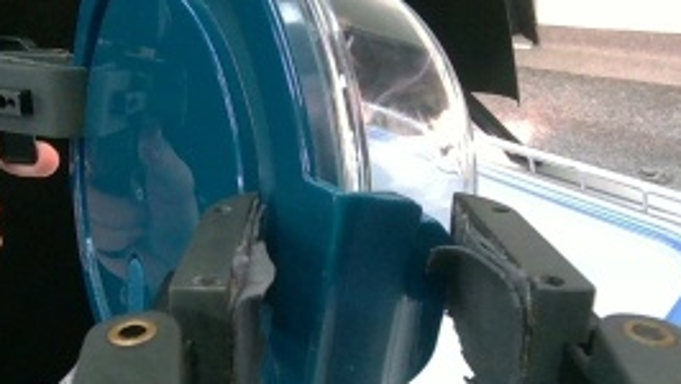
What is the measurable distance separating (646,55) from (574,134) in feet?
1.275

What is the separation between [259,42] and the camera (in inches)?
3.90

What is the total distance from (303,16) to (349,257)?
0.142 ft

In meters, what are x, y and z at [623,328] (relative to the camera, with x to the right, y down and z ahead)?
(0.036, 0.017, 0.072)

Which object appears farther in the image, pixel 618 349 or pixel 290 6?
pixel 290 6

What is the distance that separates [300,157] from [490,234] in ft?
0.108

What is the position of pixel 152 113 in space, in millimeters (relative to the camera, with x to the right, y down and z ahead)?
(-56, -23, 163)

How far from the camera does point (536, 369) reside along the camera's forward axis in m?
0.074

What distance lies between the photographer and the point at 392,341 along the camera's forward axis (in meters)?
0.099

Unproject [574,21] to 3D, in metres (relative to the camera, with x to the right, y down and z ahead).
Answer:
(0.722, -0.526, 1.776)

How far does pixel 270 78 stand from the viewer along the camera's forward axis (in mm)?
98

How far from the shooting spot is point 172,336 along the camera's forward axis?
65mm

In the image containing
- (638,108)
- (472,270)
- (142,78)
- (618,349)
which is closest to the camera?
(618,349)

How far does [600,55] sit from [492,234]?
189.3cm

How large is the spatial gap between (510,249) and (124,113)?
139mm

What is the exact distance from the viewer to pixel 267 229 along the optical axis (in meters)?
0.099

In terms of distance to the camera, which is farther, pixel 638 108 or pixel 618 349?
pixel 638 108

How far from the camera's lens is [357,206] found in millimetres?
86

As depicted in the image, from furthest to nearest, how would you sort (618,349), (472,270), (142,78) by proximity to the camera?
(142,78), (472,270), (618,349)

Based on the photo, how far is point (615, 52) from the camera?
1742 mm

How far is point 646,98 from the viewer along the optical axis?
155.2 cm

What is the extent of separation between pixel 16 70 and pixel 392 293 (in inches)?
5.70
